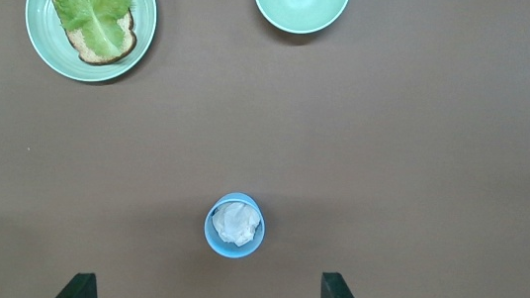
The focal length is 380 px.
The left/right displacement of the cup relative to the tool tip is 3 millimetres to the right.
